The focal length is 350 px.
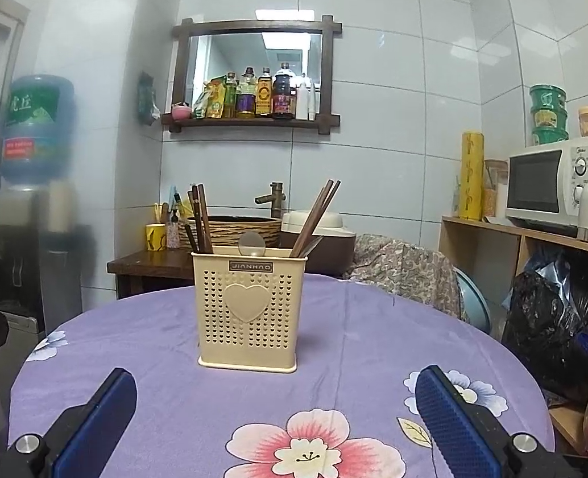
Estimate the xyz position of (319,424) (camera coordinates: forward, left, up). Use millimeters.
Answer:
(327, -28, -192)

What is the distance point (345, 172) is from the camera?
4.879ft

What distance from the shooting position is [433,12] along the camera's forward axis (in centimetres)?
138.1

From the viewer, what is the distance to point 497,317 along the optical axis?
47.11 inches

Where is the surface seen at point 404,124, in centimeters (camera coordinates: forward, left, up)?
(145.6, -49.2, 51.7)

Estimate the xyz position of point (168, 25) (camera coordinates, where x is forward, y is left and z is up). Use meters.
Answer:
(1.348, 0.566, 1.020)

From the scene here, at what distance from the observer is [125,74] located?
1070 mm

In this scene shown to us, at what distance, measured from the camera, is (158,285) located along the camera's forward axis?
115.4 centimetres

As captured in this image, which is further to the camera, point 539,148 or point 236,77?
point 236,77

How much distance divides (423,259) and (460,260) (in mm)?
571

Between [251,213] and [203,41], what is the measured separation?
0.871 metres

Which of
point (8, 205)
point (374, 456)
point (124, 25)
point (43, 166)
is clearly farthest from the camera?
point (124, 25)

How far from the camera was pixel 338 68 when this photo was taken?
1.437 meters

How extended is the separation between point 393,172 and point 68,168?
1325mm

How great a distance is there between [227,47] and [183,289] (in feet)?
3.982

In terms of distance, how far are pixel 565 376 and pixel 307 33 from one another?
1603mm

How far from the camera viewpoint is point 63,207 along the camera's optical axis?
91.9cm

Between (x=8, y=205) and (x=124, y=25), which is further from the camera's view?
(x=124, y=25)

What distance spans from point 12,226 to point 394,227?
4.863ft

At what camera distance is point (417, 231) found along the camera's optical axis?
59.28 inches

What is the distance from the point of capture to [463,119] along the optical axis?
1440mm

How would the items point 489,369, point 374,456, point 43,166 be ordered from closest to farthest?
point 374,456
point 489,369
point 43,166

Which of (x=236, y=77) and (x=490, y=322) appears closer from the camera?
(x=490, y=322)
